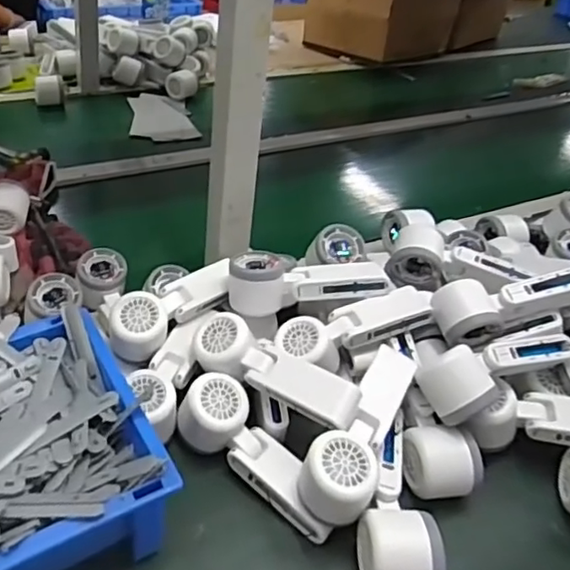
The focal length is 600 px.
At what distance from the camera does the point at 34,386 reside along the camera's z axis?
517 millimetres

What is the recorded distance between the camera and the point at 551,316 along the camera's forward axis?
662 millimetres

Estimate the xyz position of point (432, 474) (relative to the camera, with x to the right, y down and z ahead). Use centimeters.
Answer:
(12.3, 15.7, 56.5)

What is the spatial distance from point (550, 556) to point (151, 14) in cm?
131.8

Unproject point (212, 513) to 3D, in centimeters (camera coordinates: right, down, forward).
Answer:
(-6.4, 18.5, 53.4)

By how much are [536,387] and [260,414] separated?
0.939 ft

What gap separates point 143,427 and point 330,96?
1.29m

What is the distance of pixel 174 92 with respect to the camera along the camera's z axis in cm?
120.7

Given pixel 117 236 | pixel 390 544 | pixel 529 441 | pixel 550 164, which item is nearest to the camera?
pixel 390 544

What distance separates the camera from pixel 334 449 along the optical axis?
1.697ft

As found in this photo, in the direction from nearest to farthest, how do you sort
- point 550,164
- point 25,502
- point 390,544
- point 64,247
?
point 25,502, point 390,544, point 64,247, point 550,164

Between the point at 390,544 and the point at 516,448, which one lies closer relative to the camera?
the point at 390,544

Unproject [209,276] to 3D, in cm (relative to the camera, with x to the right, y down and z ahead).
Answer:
(-8.4, -1.3, 64.5)

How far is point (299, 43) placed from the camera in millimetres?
1634

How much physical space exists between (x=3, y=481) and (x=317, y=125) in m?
1.41

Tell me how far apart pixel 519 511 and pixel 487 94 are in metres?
1.22

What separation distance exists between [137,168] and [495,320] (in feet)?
2.05

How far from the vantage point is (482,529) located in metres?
0.58

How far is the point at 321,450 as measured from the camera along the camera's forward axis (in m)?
0.51

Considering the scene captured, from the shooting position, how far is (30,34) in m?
1.36

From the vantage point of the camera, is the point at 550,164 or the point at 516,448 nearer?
the point at 516,448

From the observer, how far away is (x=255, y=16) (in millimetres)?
522

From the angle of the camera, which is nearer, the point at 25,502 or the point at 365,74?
the point at 25,502
